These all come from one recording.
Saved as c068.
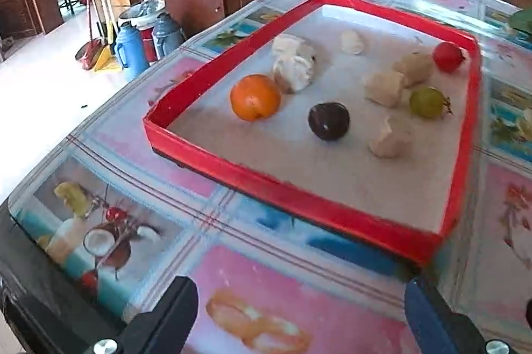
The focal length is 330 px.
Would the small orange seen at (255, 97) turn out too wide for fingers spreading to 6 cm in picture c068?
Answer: no
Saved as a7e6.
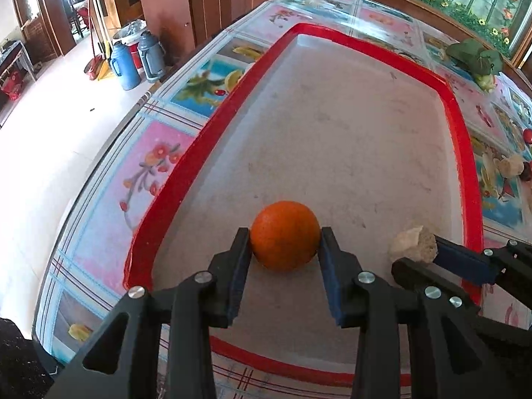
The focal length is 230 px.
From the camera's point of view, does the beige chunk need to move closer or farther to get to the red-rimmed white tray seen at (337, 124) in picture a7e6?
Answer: farther
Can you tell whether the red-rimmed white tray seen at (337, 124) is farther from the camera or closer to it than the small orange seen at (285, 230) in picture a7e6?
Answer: farther
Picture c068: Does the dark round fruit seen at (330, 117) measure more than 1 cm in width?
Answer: yes
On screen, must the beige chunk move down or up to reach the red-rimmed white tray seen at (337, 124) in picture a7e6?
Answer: up
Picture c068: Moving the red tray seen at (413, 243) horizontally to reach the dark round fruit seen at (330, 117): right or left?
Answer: left
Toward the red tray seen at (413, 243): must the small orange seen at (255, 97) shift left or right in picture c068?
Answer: right
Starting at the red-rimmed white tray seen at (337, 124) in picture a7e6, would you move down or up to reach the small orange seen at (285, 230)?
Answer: down
